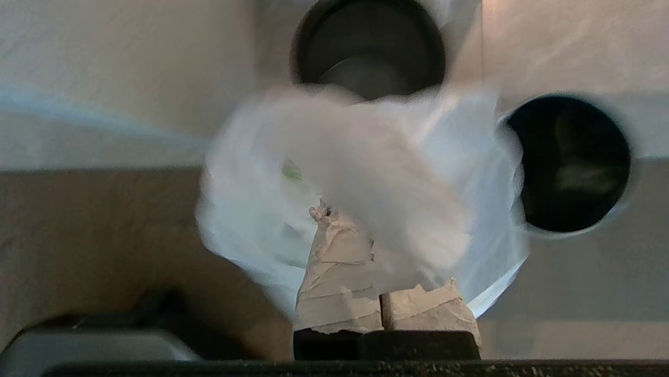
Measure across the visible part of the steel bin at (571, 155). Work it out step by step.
Real size ≈ 19.5 cm
Endpoints: (559, 93), (586, 230)
Size in the image = √((586 − 559)² + (230 − 93)²) = 140 px
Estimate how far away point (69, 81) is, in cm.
77.5
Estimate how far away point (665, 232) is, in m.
0.74
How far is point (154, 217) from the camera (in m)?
0.77
